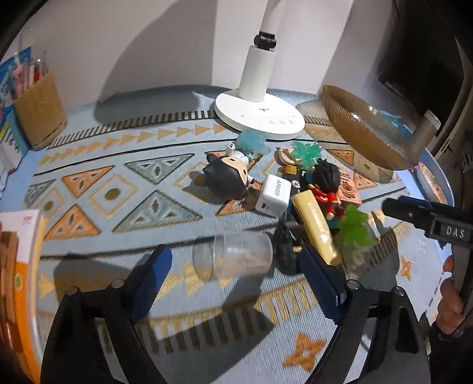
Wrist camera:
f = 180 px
Would you mind estimating how wide the white charger is (cm)? A rough figure will do. Return JSON.
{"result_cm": 3}

What's the range from the camera to the yellow case located at (316, 227) (cm)? A rough figure will do. Return JSON.
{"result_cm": 15}

distance the yellow case located at (316, 227) and the white charger located at (275, 193)
I need it in cm. A rough figure will do. Return JSON.
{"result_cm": 5}

Guess how far the white charger is from the lens. I need it in cm. A rough figure will do. Return JSON.
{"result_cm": 16}

